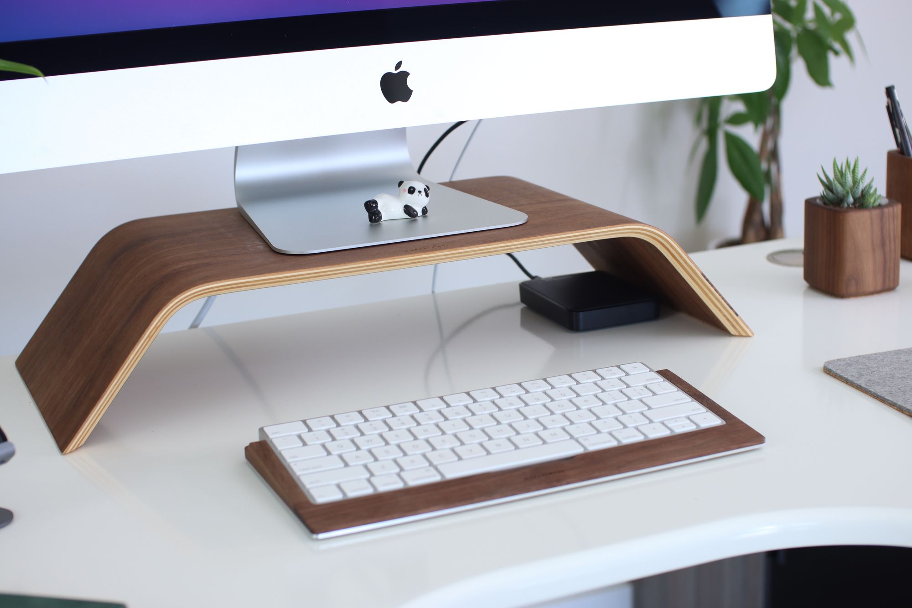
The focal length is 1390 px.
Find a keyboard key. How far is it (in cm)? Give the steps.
Position in the image: (510, 458)
Edge pixels: (441, 471), (582, 447)
Span in pixels = √((582 − 441)² + (471 − 447)²) = 143 px
Actual span ≈ 8.7 cm
Depth = focal length × actual span / span in pixels = 1390 × 8.7 / 143 = 84.6 cm
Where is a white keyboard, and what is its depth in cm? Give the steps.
Position in the image: (482, 432)
Edge pixels: (282, 461), (712, 413)
Span in pixels = √((712 − 282)² + (461 − 413)²) = 433 px
Actual span ≈ 27.6 cm
Depth = focal length × actual span / span in pixels = 1390 × 27.6 / 433 = 88.6 cm
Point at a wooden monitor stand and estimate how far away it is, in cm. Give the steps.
Position in the image: (240, 265)
Edge pixels: (32, 336), (661, 232)
Span in pixels = √((661 − 32)² + (336 − 232)²) = 638 px
Actual span ≈ 45.1 cm
Depth = focal length × actual span / span in pixels = 1390 × 45.1 / 638 = 98.3 cm
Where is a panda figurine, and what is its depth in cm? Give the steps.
Position in the image: (399, 204)
Edge pixels: (367, 214), (429, 194)
Span in pixels = √((429 − 367)² + (214 − 194)²) = 65 px
Actual span ≈ 4.8 cm
Depth = focal length × actual span / span in pixels = 1390 × 4.8 / 65 = 102.6 cm
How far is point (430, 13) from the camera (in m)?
1.023
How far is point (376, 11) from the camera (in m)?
1.010
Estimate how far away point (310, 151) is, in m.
1.076
